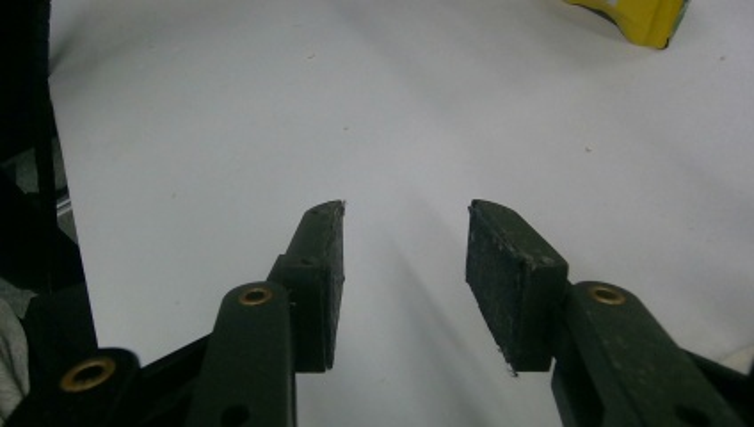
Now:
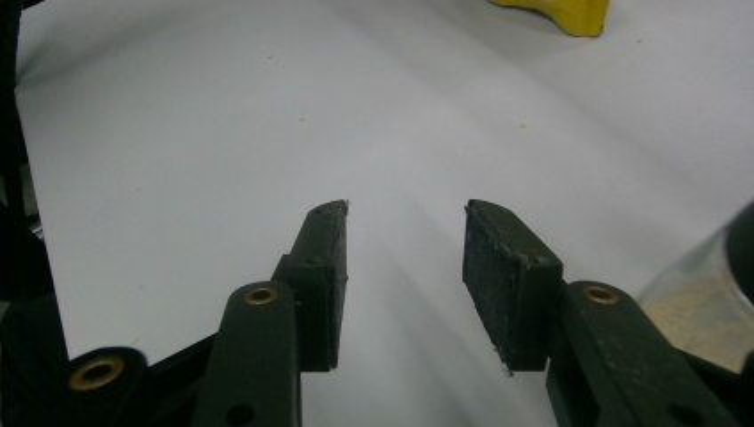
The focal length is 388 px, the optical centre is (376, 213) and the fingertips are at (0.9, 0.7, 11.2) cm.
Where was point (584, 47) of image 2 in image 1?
[645, 59]
